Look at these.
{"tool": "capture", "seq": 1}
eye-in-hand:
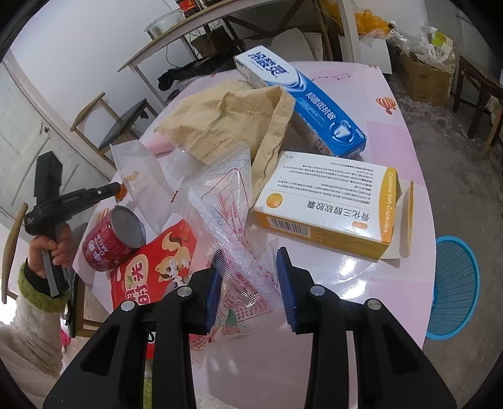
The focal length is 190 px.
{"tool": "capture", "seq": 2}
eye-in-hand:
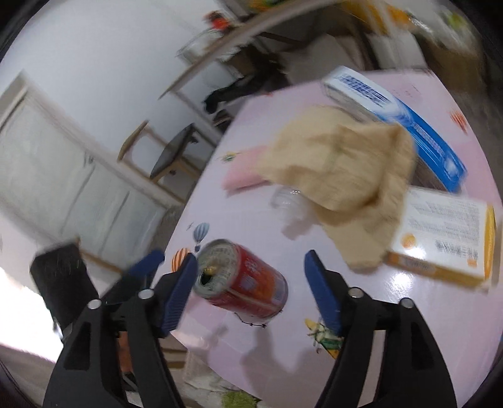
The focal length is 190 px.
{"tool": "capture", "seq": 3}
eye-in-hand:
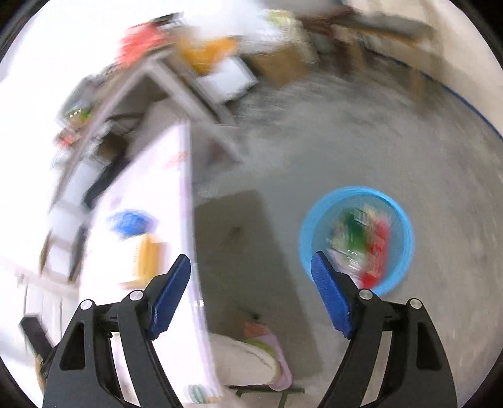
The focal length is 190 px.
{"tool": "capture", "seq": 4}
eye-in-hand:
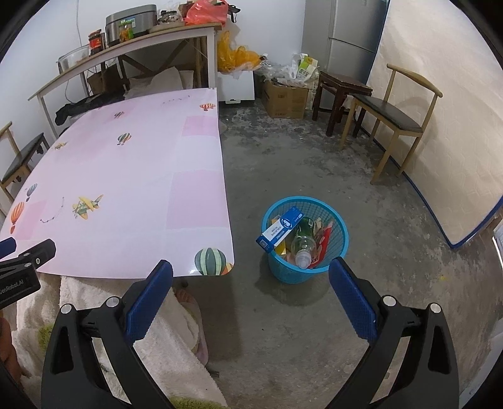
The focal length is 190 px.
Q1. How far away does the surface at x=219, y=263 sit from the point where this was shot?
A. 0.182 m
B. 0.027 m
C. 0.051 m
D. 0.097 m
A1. A. 0.182 m

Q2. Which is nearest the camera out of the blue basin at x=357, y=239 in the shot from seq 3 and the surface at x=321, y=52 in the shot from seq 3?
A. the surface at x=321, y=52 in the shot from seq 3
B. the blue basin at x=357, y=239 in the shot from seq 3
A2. B. the blue basin at x=357, y=239 in the shot from seq 3

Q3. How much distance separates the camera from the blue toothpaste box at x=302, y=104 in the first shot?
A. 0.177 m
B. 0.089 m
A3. A. 0.177 m

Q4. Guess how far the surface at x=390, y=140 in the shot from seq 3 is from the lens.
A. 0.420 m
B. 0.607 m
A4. B. 0.607 m

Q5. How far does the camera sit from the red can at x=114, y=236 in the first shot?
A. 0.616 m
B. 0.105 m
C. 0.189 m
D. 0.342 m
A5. C. 0.189 m

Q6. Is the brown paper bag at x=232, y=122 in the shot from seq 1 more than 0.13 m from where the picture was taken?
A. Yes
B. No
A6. A. Yes

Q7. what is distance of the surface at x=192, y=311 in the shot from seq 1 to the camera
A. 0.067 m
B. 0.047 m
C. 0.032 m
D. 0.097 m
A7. A. 0.067 m

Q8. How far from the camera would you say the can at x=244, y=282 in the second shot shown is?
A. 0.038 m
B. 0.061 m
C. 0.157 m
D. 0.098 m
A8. C. 0.157 m

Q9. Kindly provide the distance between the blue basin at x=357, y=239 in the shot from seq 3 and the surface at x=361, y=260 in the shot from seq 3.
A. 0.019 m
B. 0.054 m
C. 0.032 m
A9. B. 0.054 m

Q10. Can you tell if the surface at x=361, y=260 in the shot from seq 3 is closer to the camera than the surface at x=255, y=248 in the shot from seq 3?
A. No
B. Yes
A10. B. Yes

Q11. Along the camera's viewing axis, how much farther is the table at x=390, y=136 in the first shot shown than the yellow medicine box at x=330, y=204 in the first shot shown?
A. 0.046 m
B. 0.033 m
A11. A. 0.046 m

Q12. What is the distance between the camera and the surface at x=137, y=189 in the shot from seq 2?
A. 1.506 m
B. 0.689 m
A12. A. 1.506 m

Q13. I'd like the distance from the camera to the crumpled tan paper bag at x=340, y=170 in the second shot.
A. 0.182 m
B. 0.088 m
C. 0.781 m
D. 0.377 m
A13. A. 0.182 m

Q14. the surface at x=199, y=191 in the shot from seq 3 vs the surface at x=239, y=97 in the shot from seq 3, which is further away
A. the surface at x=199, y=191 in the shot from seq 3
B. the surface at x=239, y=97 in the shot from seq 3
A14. B. the surface at x=239, y=97 in the shot from seq 3

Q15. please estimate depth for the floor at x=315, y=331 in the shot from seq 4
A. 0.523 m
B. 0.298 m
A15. A. 0.523 m

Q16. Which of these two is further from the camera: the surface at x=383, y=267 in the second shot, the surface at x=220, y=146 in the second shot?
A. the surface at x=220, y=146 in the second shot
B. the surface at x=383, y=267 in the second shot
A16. A. the surface at x=220, y=146 in the second shot

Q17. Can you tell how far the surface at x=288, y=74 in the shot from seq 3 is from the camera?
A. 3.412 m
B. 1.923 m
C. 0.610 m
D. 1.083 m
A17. D. 1.083 m

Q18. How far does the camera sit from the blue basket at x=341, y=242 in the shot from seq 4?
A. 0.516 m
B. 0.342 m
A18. A. 0.516 m

